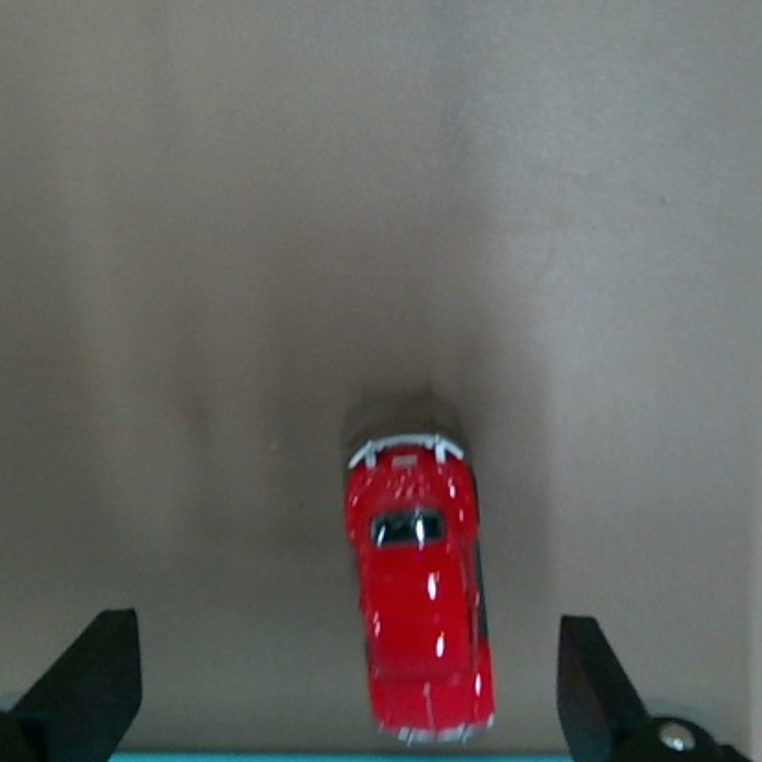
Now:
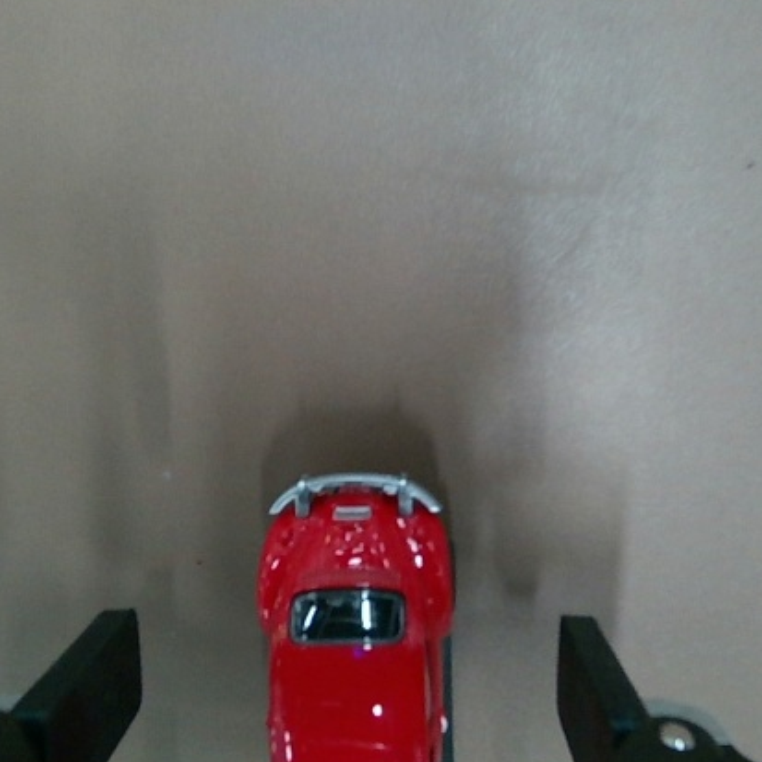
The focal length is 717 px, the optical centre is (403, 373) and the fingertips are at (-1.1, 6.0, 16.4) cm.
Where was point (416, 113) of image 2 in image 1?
[426, 184]
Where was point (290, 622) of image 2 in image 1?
[370, 538]
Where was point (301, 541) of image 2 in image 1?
[372, 484]
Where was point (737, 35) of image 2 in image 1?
[645, 112]
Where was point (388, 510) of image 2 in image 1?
[429, 459]
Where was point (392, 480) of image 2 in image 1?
[429, 438]
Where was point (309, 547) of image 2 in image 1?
[377, 487]
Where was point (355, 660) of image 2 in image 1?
[414, 561]
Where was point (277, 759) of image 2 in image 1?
[369, 632]
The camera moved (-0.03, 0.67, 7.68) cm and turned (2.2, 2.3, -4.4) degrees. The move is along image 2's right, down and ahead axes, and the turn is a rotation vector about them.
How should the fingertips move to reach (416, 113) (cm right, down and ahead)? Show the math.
In image 1: (426, 184)
Lens distortion: small
Corrected for the turn = (426, 184) rotated by (-2.2, -2.3, 4.4) degrees = (410, 214)
Shift in y = 214 - 113 = 101 px
Pixels from centre = 214 - 373 = -159 px
Depth = (focal length · move down - pixels from centre · move ahead) / shift = (717 · 0.67 - (-159) · 7.68) / 101 = (480.39 - (-1221.12)) / 101 = 1701.51 / 101 = 16.8 cm
Right of the camera = (x - centre x) · depth / focal length = (416 - 403) · 16.8 / 717 = 0.3 cm
Down from the camera = (y - centre y) · depth / focal length = (113 - 373) · 16.8 / 717 = -6.1 cm
Offset = (right, down, depth) - fingertips = (0.3, -6.1, 16.8) - (-1.1, 6.0, 16.4) = (1.4, -12.1, 0.4) cm
Would the fingertips close on that exact spot? no
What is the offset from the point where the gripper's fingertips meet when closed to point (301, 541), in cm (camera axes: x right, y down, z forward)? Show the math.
In image 1: (372, 484)
Lens distortion: small
Corrected for the turn = (372, 484) rotated by (-2.2, -2.3, 4.4) degrees = (333, 509)
Shift in x = 333 - 301 = 32 px
Pixels from centre = 333 - 403 = -70 px
Depth = (focal length · move right - pixels from centre · move ahead) / shift = (717 · (-0.03) - (-70) · 7.68) / 32 = (-21.51 - (-537.6)) / 32 = 516.09 / 32 = 16.1 cm
Right of the camera = (x - centre x) · depth / focal length = (301 - 403) · 16.1 / 717 = -2.3 cm
Down from the camera = (y - centre y) · depth / focal length = (541 - 373) · 16.1 / 717 = 3.8 cm
Offset = (right, down, depth) - fingertips = (-2.3, 3.8, 16.1) - (-1.1, 6.0, 16.4) = (-1.2, -2.2, -0.3) cm
Would the fingertips close on that exact spot? no
